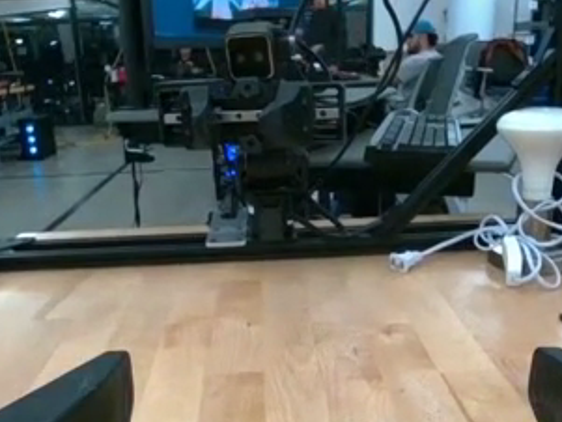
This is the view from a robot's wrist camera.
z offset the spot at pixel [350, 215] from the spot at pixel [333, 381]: 59 cm
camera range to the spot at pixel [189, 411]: 43 cm
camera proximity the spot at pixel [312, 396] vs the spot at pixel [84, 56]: The spot at pixel [312, 396]
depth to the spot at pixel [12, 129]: 576 cm
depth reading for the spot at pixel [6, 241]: 81 cm
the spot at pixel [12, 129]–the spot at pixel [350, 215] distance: 547 cm
